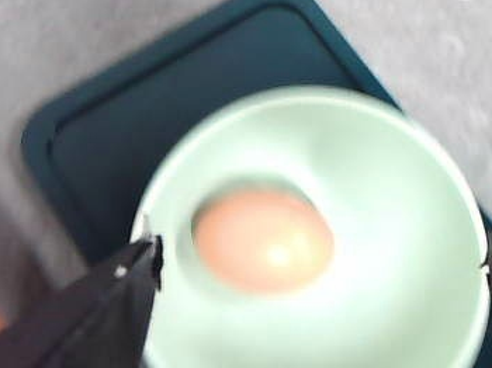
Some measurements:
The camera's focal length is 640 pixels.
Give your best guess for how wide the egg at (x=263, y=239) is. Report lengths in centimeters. 6.1cm
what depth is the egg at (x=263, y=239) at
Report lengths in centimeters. 28.1cm
